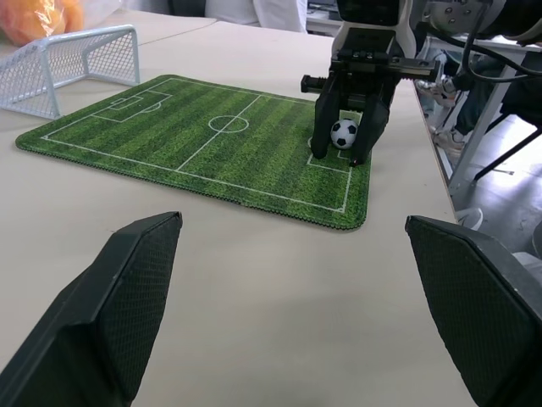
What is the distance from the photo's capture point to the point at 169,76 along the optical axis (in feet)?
1.177

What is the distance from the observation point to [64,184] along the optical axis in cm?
19.0

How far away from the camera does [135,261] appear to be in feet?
0.228

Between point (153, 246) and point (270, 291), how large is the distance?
0.235 feet

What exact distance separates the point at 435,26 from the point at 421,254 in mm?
250

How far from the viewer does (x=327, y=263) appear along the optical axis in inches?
6.16

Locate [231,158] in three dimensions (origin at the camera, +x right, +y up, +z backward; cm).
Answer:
(-2.6, 3.1, -22.4)

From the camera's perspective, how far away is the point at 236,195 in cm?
19.1

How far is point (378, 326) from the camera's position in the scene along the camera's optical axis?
13.0cm

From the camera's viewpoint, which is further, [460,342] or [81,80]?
[81,80]

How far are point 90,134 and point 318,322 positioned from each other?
0.668 feet

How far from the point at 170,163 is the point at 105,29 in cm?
14.6

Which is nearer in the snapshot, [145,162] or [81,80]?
[145,162]

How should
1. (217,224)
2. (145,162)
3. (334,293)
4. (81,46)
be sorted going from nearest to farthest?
(334,293), (217,224), (145,162), (81,46)

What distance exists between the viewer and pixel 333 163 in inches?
9.16

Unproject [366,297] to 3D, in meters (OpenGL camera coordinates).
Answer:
(0.040, -0.039, -0.141)

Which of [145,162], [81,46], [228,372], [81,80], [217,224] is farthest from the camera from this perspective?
[81,80]

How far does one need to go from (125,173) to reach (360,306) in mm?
152

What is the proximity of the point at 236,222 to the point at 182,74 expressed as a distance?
267 mm

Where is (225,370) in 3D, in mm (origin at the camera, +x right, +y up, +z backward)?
(-15, -55, -111)

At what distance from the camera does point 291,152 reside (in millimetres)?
240

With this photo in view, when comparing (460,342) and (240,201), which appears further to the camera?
(240,201)

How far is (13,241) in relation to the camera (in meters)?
0.152
